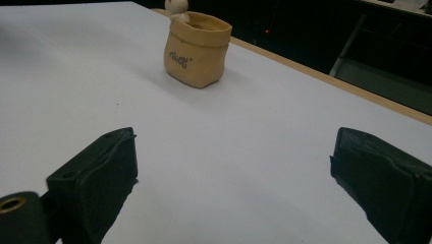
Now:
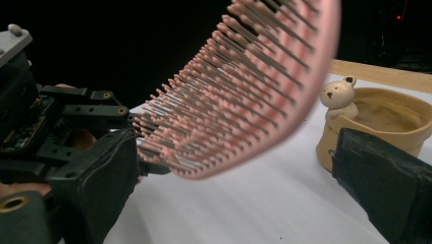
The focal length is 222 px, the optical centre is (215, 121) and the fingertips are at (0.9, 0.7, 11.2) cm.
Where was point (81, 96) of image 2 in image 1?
out of view
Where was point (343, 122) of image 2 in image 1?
[179, 25]
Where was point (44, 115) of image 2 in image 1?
out of view
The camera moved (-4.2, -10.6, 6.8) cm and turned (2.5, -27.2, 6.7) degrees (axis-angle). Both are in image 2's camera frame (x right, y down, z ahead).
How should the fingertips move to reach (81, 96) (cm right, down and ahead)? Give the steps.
Match in image 1: out of view, so can't triangulate
Estimated depth ≈ 17.7 cm
Right of the camera ≈ -10.8 cm
Down from the camera ≈ -2.1 cm
From the fingertips = (right, down, depth) - fingertips = (-10.8, -2.1, 17.7) - (0.9, 0.7, 11.2) = (-11.7, -2.8, 6.5) cm
Would closing now pinch that exact spot? no
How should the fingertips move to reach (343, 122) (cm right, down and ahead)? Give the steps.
Match in image 1: (179, 25)
Lens distortion: small
Corrected for the turn = (179, 25) rotated by (-2.5, 27.2, -6.7) degrees = (276, 33)
Parallax in y = 33 - 122 = -89 px
Pixels from centre = 33 - 121 = -88 px
Depth = (focal length · move down - pixels from centre · move ahead) / parallax = (222 · (-10.6) - (-88) · 6.8) / (-89) = (-2353.2 - (-598.4)) / (-89) = -1754.8 / (-89) = 19.7 cm
Right of the camera = (x - centre x) · depth / focal length = (343 - 215) · 19.7 / 222 = 11.4 cm
Down from the camera = (y - centre y) · depth / focal length = (122 - 121) · 19.7 / 222 = 0.1 cm
From the fingertips = (right, down, depth) - fingertips = (11.4, 0.1, 19.7) - (0.9, 0.7, 11.2) = (10.5, -0.6, 8.5) cm
Would closing now pinch that exact spot? no
